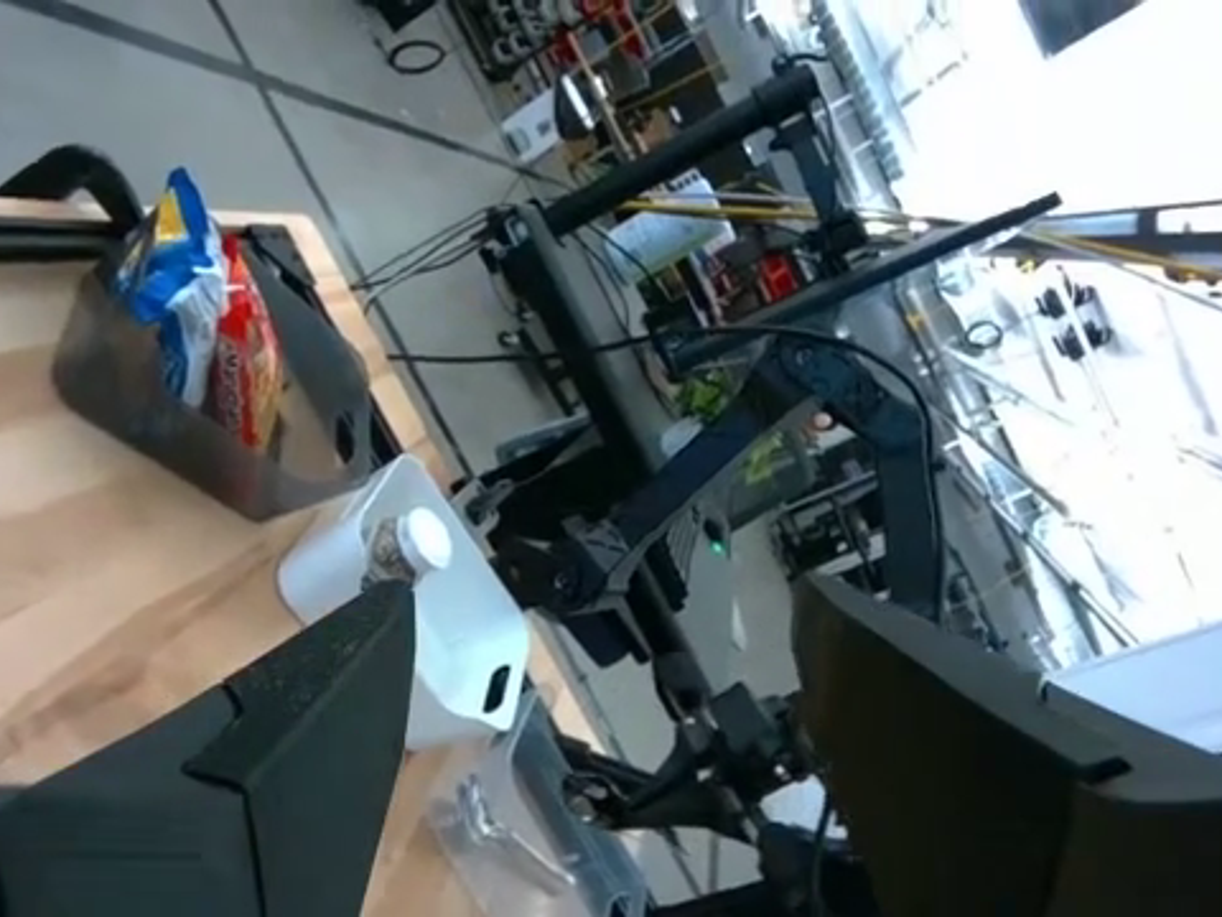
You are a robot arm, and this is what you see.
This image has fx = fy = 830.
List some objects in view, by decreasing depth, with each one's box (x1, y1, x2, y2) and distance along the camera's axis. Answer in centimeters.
clear plastic bin: [428, 688, 649, 917]; 72.8 cm
red snack bag: [206, 237, 283, 451]; 50.4 cm
blue snack bag: [112, 168, 227, 408]; 45.2 cm

